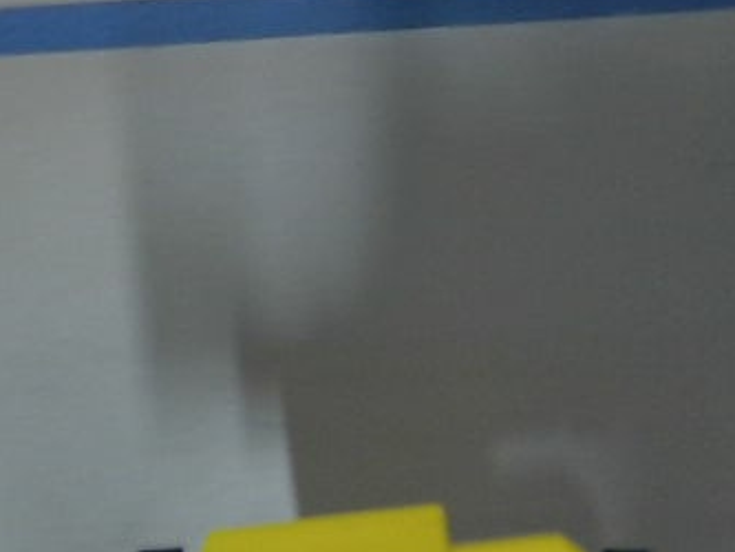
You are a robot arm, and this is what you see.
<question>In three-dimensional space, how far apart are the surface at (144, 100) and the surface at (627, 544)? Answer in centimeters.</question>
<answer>Taking depth into account, the surface at (144, 100) and the surface at (627, 544) are 13.5 centimeters apart.</answer>
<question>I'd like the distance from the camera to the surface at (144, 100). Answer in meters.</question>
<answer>The range from the camera to the surface at (144, 100) is 0.208 meters.</answer>
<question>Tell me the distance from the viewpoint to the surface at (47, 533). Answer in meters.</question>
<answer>From the viewpoint of this photo, the surface at (47, 533) is 0.218 meters away.</answer>
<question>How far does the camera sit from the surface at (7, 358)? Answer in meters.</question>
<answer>The surface at (7, 358) has a depth from the camera of 0.215 meters.</answer>
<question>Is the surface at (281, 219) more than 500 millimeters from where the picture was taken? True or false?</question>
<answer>false</answer>
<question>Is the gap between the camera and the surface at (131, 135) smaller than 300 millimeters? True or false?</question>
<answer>true</answer>
